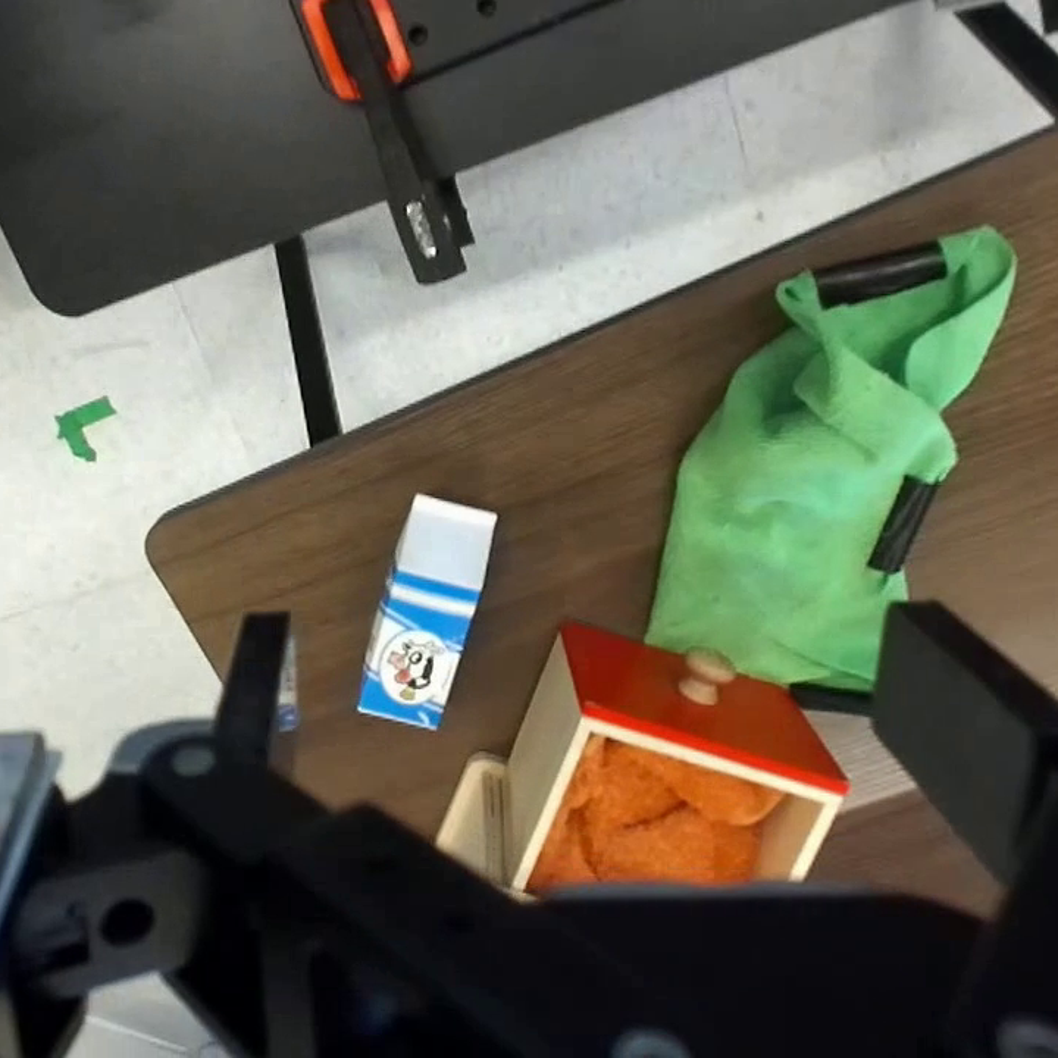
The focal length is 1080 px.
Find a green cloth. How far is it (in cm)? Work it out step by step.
Location: (789, 487)
Edge pixels: (721, 402), (947, 478)
Size in pixels = √((947 - 721)² + (478 - 402)²) = 238 px
Real size ≈ 10.7 cm
Depth = focal length × real size / size in pixels = 1080 × 10.7 / 238 = 48.6 cm
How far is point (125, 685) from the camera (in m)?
1.461
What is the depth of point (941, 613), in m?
0.151
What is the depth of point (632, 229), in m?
1.138
